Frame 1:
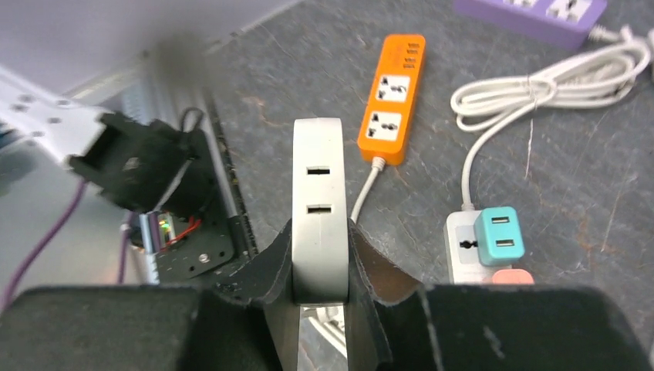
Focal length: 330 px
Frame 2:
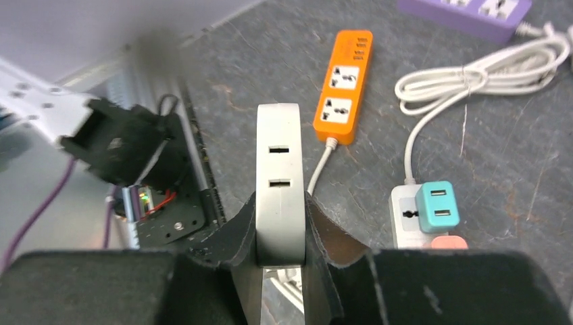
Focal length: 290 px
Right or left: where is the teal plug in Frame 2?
Right
